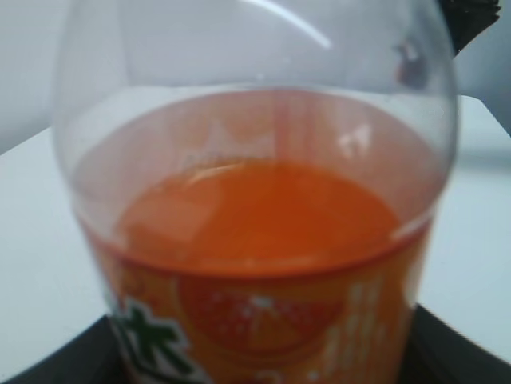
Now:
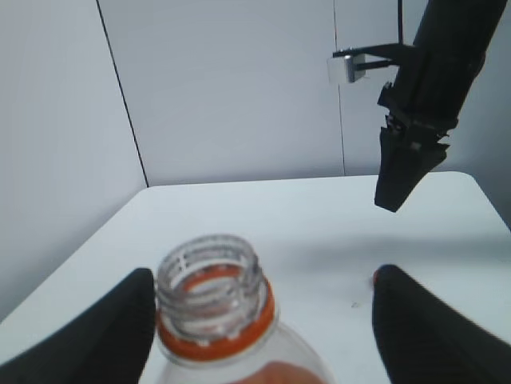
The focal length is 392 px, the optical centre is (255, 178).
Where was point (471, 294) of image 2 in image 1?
[476, 193]
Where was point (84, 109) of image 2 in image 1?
out of view
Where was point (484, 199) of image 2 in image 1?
[492, 116]
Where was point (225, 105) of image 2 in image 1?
out of view
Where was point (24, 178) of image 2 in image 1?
out of view
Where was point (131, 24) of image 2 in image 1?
out of view
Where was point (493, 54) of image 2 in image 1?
out of view
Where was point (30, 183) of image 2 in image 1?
out of view
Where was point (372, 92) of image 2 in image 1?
out of view
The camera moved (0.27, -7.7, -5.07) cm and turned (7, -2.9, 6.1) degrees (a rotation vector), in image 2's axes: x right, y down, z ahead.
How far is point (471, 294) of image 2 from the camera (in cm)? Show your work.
In image 1: (476, 193)
Lens distortion: small
Without the rotation = (476, 193) rotated by (-7, 2.9, -6.1) degrees = (508, 217)
Shift in y = 217 - 294 = -77 px
Pixels from centre = 217 - 178 = 39 px
Depth = (focal length × move down - pixels from centre × move ahead) / shift = (392 × (-7.7) - 39 × (-5.07)) / (-77) = (-3018.4 - (-197.73)) / (-77) = -2820.67 / (-77) = 36.6 cm
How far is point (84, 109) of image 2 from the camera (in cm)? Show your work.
In image 1: out of view, so can't triangulate
Depth by eye ≈ 65.7 cm
